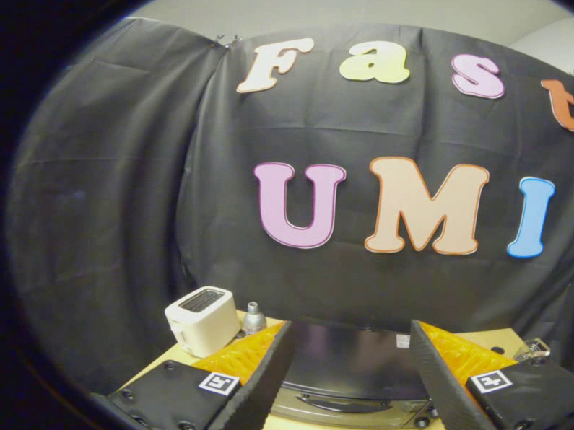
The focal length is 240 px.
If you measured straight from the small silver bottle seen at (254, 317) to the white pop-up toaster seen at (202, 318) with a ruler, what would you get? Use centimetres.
13.8 centimetres
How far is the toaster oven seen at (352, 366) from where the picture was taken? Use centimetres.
30.7 centimetres
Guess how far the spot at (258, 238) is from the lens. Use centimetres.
80.2 centimetres
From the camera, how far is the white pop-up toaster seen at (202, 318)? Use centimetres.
51.8 centimetres
